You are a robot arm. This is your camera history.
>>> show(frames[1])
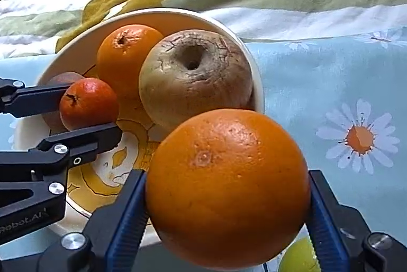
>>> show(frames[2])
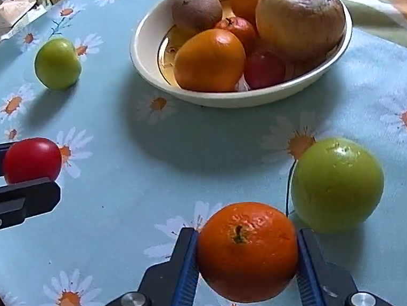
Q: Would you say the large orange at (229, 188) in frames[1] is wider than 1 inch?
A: yep
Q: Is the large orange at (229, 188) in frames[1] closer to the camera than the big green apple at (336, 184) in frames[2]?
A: yep
